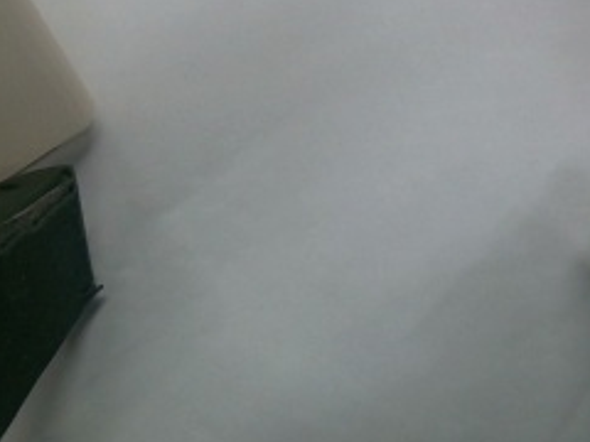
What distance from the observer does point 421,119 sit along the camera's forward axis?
11.0 centimetres

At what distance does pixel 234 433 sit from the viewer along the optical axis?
0.291ft

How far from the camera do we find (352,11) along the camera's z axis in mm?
120

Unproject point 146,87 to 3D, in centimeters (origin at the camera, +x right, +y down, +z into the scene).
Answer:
(-3.1, -2.8, 11.2)

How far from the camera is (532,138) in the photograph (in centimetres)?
10.9

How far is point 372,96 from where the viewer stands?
112 mm

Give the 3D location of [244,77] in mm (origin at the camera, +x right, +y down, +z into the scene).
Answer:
(-11, -31, 113)

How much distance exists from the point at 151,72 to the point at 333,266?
57 mm

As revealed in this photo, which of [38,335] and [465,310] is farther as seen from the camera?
[465,310]

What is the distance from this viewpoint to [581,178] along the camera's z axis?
0.11 m

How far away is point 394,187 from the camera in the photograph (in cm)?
10.5

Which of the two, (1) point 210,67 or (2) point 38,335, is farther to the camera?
(1) point 210,67

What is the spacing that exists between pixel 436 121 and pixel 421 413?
5.7 centimetres

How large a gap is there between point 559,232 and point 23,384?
0.09 m

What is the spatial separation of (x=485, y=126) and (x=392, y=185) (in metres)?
0.03

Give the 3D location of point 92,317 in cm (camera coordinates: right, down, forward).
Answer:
(-3.2, 1.5, 8.7)

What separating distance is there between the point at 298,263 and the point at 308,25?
0.06 m

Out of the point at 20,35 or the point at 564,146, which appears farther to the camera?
the point at 564,146

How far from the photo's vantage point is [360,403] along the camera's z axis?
9.0 cm

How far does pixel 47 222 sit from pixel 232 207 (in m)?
0.04

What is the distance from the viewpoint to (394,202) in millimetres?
103
